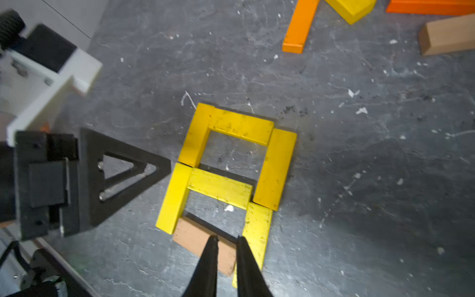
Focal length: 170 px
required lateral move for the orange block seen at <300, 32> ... right
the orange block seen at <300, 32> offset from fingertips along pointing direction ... 20.8 centimeters
